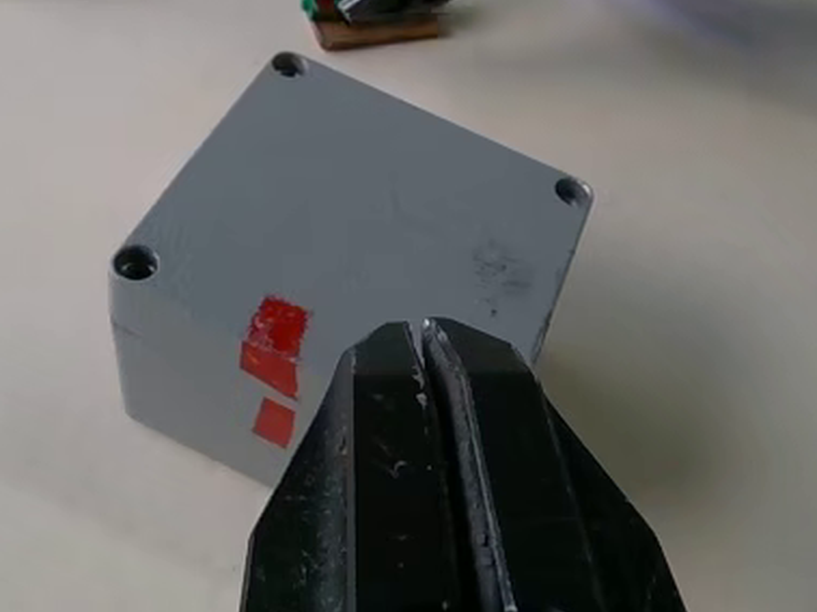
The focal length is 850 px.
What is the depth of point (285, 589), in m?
0.062
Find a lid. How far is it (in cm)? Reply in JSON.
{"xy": [389, 203], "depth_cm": 17.1}
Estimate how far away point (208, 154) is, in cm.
17.0
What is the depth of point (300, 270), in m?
0.157
